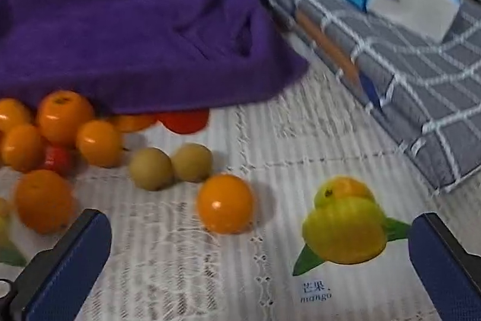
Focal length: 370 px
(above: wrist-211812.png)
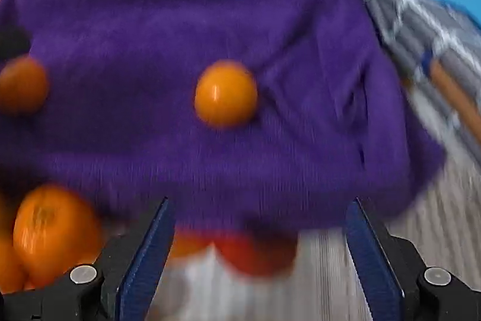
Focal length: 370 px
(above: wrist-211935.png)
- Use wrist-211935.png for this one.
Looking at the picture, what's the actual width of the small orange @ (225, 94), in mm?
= 35
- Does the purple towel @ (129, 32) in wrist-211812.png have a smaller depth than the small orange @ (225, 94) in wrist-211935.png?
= No.
